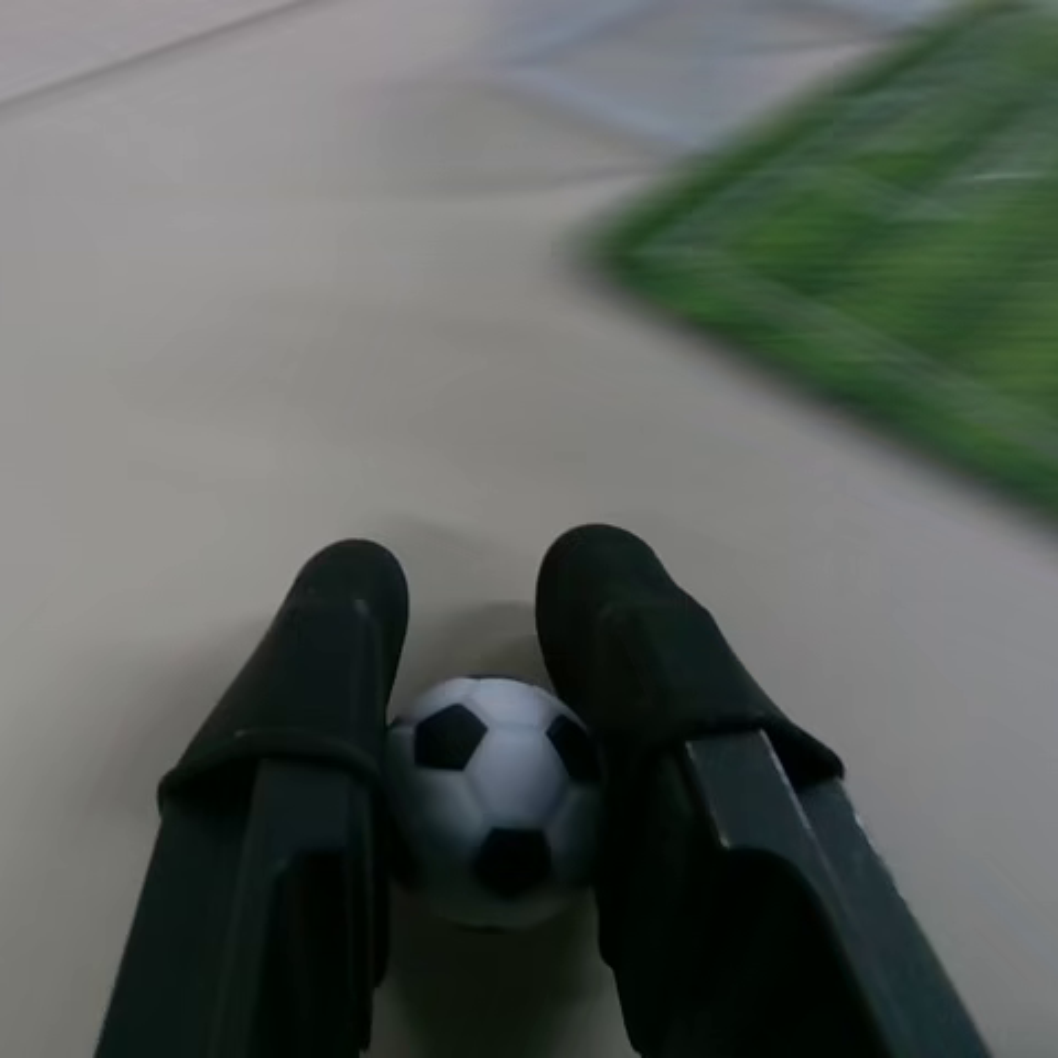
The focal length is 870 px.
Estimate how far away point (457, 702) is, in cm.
7.7
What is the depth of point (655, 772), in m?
0.06
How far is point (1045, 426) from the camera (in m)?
0.13
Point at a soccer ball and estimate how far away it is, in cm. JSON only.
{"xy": [488, 794], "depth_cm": 7.1}
